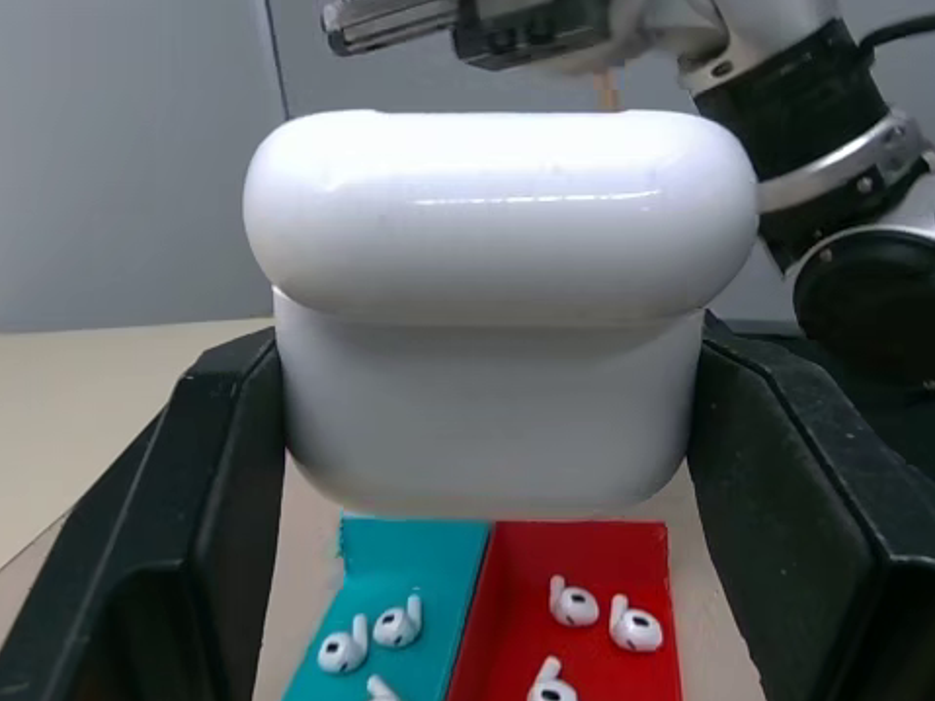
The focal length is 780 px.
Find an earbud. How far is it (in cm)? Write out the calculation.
Position in the image: (342, 651)
Endpoints: (320, 667), (366, 635)
Apparent span = sqrt((366 - 320)^2 + (667 - 635)^2) = 56 px
Physical span: about 2.2 cm
Depth = focal length * physical span / apparent span = 780 * 2.2 / 56 = 30.6 cm
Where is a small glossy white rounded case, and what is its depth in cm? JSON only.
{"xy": [494, 280], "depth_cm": 7.4}
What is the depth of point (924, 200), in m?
0.275
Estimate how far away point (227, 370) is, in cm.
8.4
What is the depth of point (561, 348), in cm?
8.4
